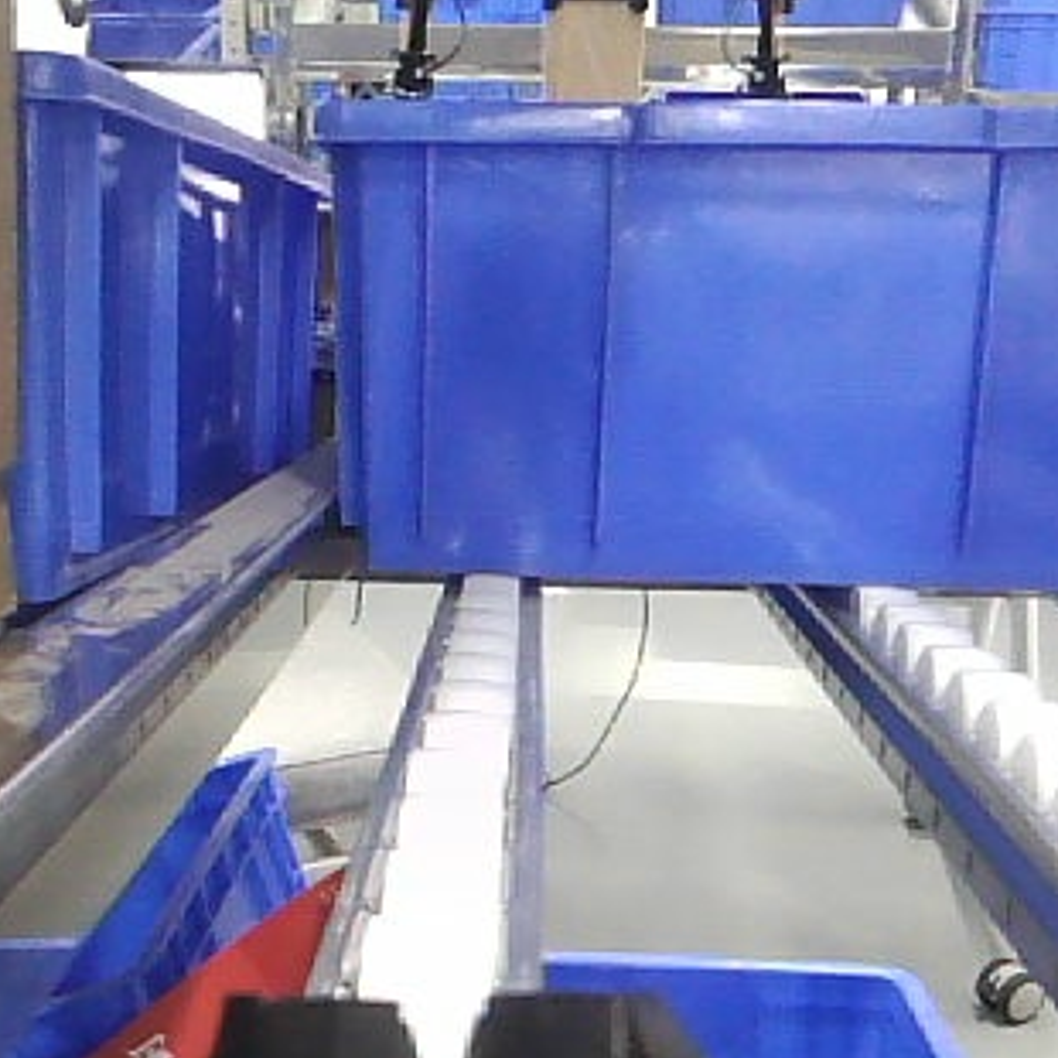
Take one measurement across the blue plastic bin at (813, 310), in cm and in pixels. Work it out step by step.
True size ≈ 17.1 cm
Edge pixels: (808, 581), (817, 107)
Apparent size = √((817 - 808)² + (581 - 107)²) = 474 px
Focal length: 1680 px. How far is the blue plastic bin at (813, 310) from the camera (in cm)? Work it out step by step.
Distance = focal length · true size / apparent size = 1680 · 17.1 / 474 = 60.6 cm
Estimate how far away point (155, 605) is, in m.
0.545
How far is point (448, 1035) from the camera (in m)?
0.256
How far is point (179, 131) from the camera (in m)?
0.584
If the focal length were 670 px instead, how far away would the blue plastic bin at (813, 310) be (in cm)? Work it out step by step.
Distance = focal length · true size / apparent size = 670 · 17.1 / 474 = 24.2 cm
